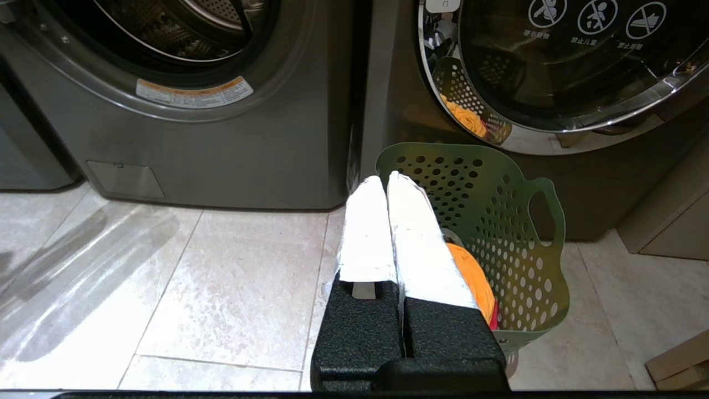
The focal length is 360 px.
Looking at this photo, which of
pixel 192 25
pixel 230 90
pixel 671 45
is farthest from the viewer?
pixel 192 25

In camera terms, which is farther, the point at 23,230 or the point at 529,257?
the point at 23,230

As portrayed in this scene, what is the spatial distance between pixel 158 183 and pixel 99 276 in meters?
0.247

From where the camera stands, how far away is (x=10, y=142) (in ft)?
2.718

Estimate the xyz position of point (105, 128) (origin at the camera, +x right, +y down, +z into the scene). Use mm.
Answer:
(-550, -156, 772)

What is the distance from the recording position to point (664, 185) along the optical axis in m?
0.838

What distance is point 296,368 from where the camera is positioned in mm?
704

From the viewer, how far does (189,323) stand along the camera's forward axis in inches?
29.46

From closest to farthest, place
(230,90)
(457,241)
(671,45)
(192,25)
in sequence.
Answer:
(671,45) → (230,90) → (457,241) → (192,25)

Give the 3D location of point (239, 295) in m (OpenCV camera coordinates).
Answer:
(-0.267, 0.211, 0.800)

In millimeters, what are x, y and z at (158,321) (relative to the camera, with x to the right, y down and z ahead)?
(-420, 253, 748)

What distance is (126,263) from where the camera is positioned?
83.2 cm

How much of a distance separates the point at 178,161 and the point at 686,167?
1136 mm

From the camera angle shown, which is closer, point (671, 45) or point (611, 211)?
point (671, 45)

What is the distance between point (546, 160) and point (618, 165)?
0.528 feet

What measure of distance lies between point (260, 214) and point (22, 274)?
53.4cm

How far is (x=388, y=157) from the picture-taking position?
710 millimetres

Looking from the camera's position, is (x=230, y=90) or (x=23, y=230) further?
(x=23, y=230)

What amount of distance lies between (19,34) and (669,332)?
1.445m

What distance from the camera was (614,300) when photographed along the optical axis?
853 millimetres

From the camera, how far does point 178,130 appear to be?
0.768 meters

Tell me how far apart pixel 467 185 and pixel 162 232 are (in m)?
0.750

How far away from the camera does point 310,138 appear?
0.793m
